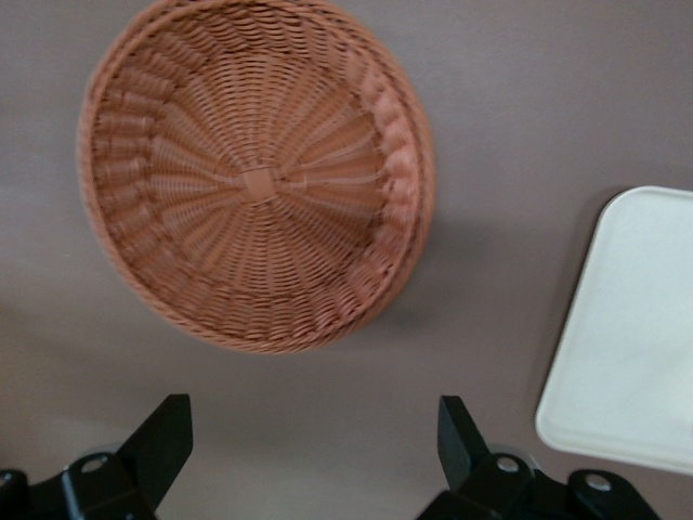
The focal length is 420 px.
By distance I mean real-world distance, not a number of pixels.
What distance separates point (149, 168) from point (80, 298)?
17.5cm

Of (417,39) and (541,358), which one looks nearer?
(417,39)

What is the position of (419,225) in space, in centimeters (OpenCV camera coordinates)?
(5.5, -3.1, 33.0)

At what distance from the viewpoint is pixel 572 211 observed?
37.0 centimetres

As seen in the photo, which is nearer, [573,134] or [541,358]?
[573,134]

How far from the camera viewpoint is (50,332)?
46.6cm

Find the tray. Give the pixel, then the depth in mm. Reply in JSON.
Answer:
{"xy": [628, 337], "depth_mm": 394}

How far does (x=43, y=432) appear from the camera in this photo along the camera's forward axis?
0.508m

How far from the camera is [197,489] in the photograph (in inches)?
19.95

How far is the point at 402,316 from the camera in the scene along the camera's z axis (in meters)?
0.415

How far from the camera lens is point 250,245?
1.297 ft

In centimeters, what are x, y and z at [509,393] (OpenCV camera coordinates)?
(16.3, 13.1, 42.6)

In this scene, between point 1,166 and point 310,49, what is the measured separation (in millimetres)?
334

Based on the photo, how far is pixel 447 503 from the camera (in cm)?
8.4

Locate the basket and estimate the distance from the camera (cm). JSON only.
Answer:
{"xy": [255, 179], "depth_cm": 37.7}

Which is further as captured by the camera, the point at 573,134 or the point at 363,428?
the point at 363,428

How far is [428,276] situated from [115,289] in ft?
1.069

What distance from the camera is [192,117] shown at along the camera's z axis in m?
0.369

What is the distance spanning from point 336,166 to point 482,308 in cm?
19.3
